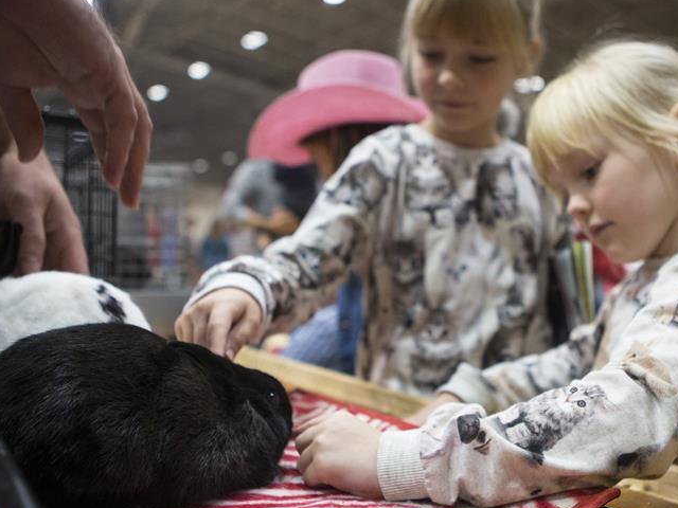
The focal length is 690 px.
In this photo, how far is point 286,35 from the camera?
4688 mm

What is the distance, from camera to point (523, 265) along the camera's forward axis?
1138 millimetres

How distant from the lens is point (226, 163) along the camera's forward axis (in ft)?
30.9

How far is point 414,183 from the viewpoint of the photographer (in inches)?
45.3

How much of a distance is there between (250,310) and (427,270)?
0.39 meters

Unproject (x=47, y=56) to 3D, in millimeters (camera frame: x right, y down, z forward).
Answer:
(-249, -169, 602)

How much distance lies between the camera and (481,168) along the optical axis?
1.15m

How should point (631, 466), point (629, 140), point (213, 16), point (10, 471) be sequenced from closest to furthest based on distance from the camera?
point (10, 471) → point (631, 466) → point (629, 140) → point (213, 16)

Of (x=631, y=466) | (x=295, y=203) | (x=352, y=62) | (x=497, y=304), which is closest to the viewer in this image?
(x=631, y=466)

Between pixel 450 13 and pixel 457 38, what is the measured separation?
0.13ft

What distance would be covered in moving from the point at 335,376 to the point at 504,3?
63 centimetres

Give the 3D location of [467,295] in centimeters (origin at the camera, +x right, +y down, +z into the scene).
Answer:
(21, 7, 112)

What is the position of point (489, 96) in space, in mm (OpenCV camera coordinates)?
(244, -254, 1103)

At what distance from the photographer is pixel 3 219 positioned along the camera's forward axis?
0.75 meters

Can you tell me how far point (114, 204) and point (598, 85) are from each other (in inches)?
25.4

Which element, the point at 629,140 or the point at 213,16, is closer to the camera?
the point at 629,140

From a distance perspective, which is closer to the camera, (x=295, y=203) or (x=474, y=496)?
(x=474, y=496)

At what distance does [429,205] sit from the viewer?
3.74 feet

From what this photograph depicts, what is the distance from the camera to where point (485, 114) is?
113 cm

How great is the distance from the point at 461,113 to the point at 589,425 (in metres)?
0.69

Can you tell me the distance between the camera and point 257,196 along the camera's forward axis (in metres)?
2.70

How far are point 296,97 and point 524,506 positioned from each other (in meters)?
1.35
